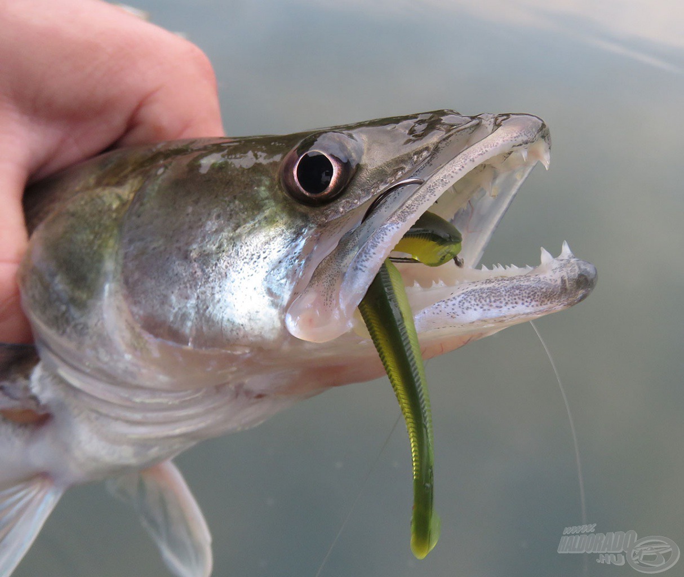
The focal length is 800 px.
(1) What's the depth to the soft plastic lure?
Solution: about 16.7cm
